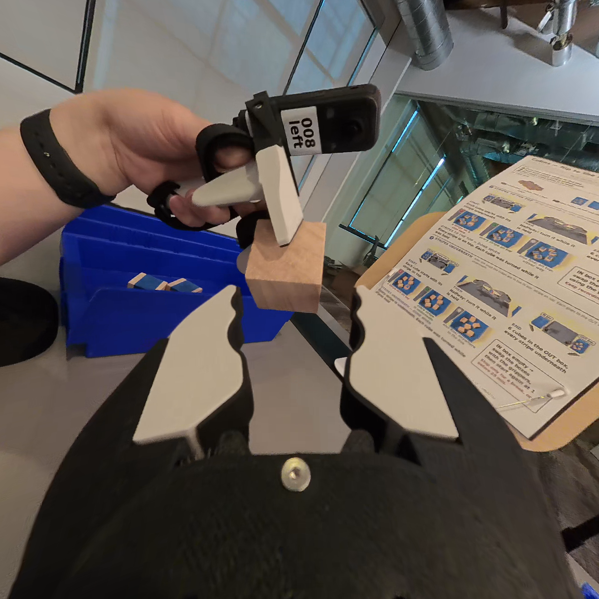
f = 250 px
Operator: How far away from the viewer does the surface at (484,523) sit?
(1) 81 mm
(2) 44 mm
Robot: 2
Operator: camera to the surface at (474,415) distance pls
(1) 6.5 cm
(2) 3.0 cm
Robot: 1
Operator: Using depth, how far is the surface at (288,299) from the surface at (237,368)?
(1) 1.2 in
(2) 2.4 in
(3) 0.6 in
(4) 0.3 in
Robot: 2
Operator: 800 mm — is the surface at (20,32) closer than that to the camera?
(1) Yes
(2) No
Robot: 2
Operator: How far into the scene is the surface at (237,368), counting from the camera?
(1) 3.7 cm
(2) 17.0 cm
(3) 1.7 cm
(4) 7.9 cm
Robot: 4
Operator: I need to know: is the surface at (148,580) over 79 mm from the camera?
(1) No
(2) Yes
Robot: 1
